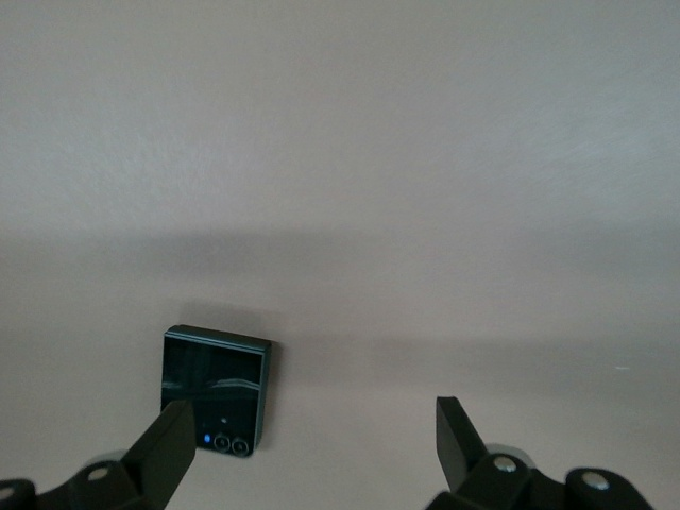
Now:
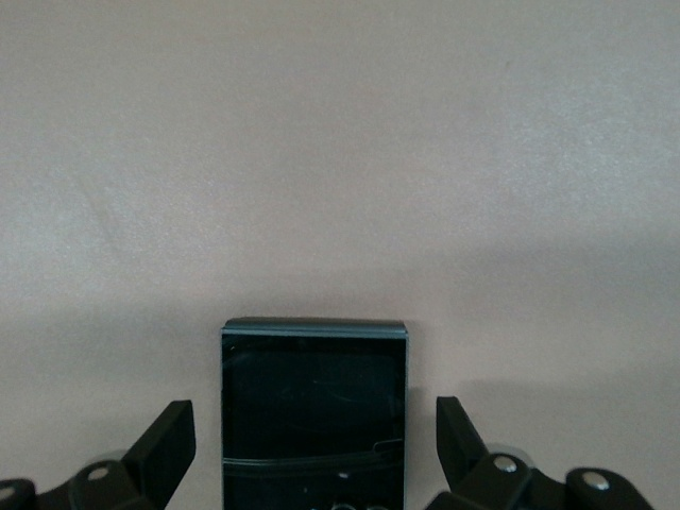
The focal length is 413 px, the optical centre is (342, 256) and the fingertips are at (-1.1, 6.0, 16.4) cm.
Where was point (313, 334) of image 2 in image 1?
[216, 344]
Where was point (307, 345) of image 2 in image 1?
[212, 349]
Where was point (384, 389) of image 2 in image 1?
[249, 377]
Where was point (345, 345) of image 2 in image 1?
[232, 352]
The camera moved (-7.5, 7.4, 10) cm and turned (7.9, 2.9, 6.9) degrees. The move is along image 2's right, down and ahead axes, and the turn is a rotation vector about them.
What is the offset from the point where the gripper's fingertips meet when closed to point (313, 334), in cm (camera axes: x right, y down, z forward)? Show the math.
Match in image 1: (216, 344)
Lens distortion: small
Corrected for the turn = (216, 344) rotated by (-7.9, -2.9, -6.9) degrees = (203, 425)
Parallax in x = 203 − 313 = -110 px
Pixels from centre = 203 − 342 = -139 px
Depth = (focal length × move right − pixels from centre × move ahead) ÷ parallax = (413 × (-7.5) − (-139) × 10) ÷ (-110) = (-3097.5 − (-1390)) ÷ (-110) = -1707.5 ÷ (-110) = 15.5 cm
Right of the camera = (x − centre x) × depth ÷ focal length = (313 − 342) × 15.5 ÷ 413 = -1.1 cm
Down from the camera = (y − centre y) × depth ÷ focal length = (334 − 256) × 15.5 ÷ 413 = 2.9 cm
From the fingertips = (right, down, depth) − fingertips = (-1.1, 2.9, 15.5) − (-1.1, 6.0, 16.4) = (0.0, -3.1, -0.9) cm
If I closed now, would that point be between the fingertips? no
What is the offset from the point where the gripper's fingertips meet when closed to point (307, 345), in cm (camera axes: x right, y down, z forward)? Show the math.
Match in image 1: (212, 349)
Lens distortion: small
Corrected for the turn = (212, 349) rotated by (-7.9, -2.9, -6.9) degrees = (199, 431)
Parallax in x = 199 − 307 = -108 px
Pixels from centre = 199 − 342 = -143 px
Depth = (focal length × move right − pixels from centre × move ahead) ÷ parallax = (413 × (-7.5) − (-143) × 10) ÷ (-108) = (-3097.5 − (-1430)) ÷ (-108) = -1667.5 ÷ (-108) = 15.4 cm
Right of the camera = (x − centre x) × depth ÷ focal length = (307 − 342) × 15.4 ÷ 413 = -1.3 cm
Down from the camera = (y − centre y) × depth ÷ focal length = (345 − 256) × 15.4 ÷ 413 = 3.3 cm
From the fingertips = (right, down, depth) − fingertips = (-1.3, 3.3, 15.4) − (-1.1, 6.0, 16.4) = (-0.2, -2.7, -1.0) cm
If I closed now, would that point be between the fingertips? no
